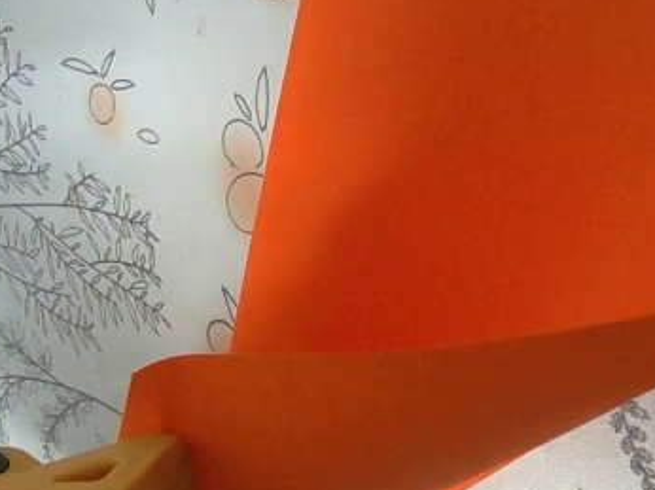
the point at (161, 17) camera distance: 5.3 inches
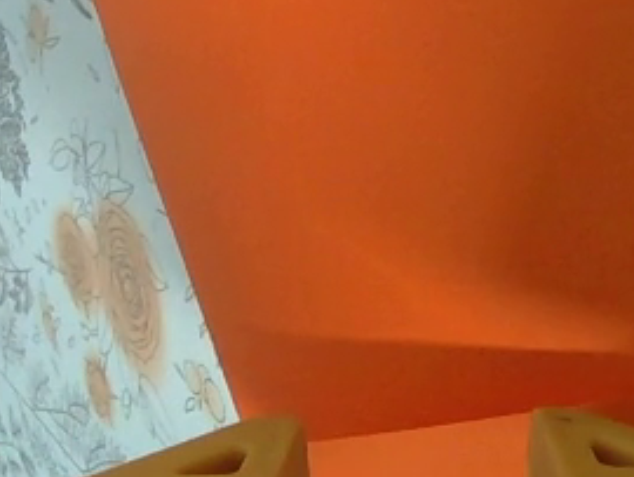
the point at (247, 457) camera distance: 3.3 inches
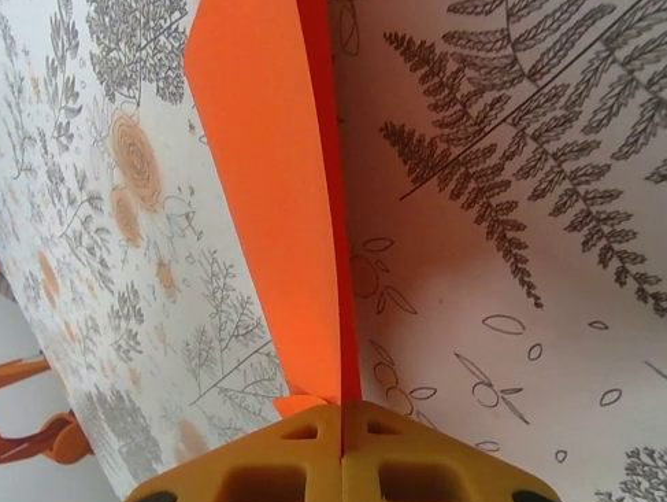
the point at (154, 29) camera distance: 6.8 inches
